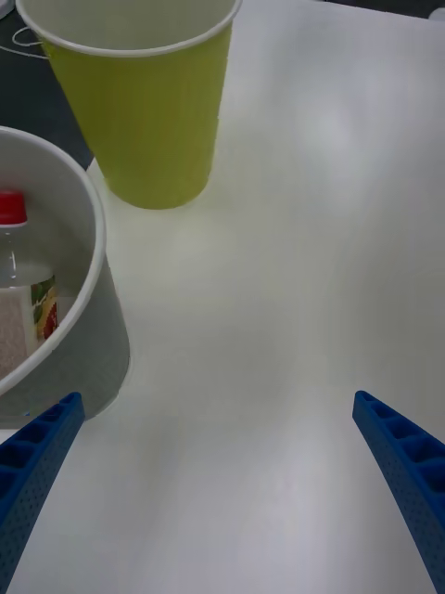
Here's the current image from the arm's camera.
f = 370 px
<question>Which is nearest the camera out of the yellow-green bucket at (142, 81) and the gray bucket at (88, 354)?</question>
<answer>The gray bucket.</answer>
